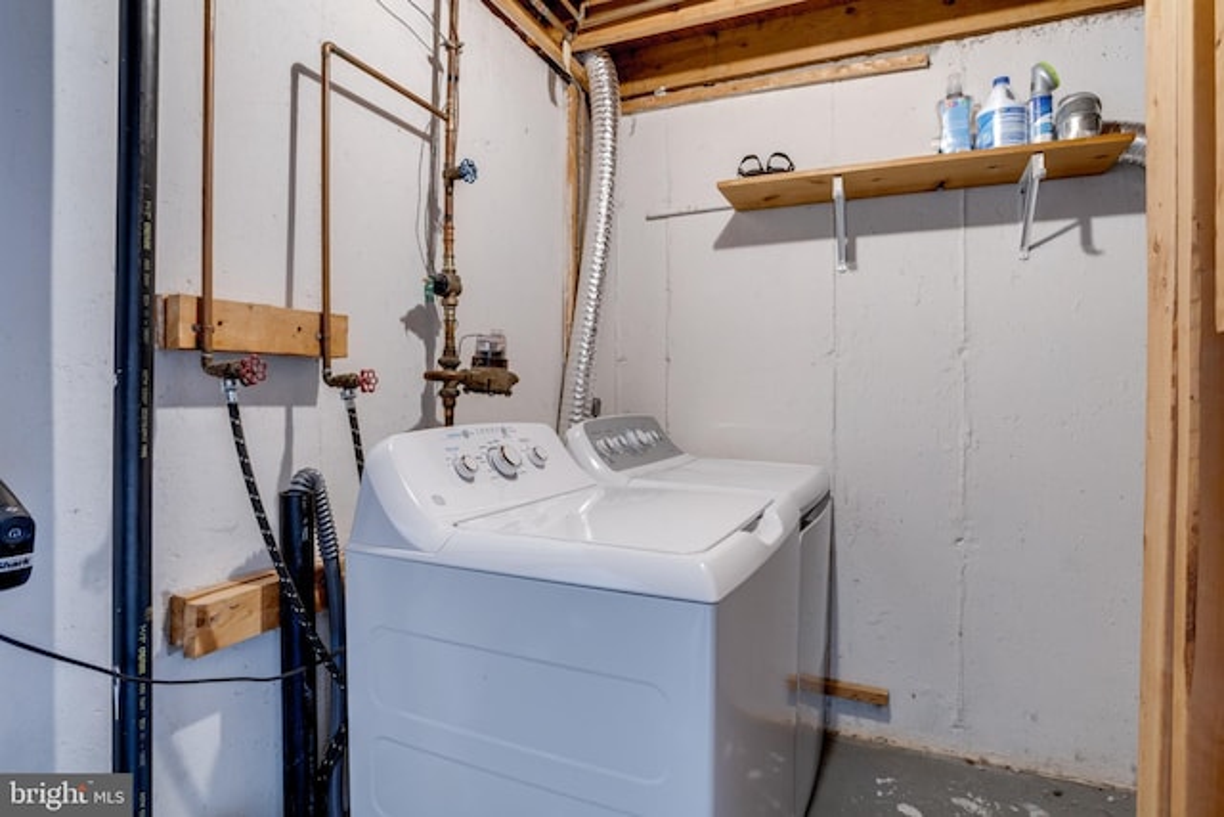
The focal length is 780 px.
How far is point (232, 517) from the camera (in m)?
1.508
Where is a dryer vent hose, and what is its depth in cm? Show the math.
Location: (591, 236)
Edge pixels: (572, 423), (607, 56)
Size in pixels = √((607 - 572)² + (423 - 56)²) = 369 px
Real size ≈ 120.8 cm
Depth = focal length · real size / size in pixels = 780 · 120.8 / 369 = 255.3 cm
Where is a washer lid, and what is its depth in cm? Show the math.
Location: (630, 517)
Edge pixels: (458, 525), (764, 509)
Size in pixels = √((764 - 458)² + (525 - 509)²) = 306 px
Real size ≈ 58.7 cm
Depth = focal length · real size / size in pixels = 780 · 58.7 / 306 = 149.6 cm
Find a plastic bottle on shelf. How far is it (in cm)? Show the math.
Location: (1041, 102)
Edge pixels: (1041, 140), (1043, 64)
Size in pixels = √((1043 - 1041)² + (140 - 64)²) = 76 px
Real size ≈ 20.9 cm
Depth = focal length · real size / size in pixels = 780 · 20.9 / 76 = 214.5 cm
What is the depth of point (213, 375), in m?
1.427
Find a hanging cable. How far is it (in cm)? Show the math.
Location: (268, 538)
Edge pixels: (222, 381), (341, 687)
Size in pixels = √((341 - 222)² + (687 - 381)²) = 328 px
Real size ≈ 64.1 cm
Depth = focal length · real size / size in pixels = 780 · 64.1 / 328 = 152.4 cm
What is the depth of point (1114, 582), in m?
2.200
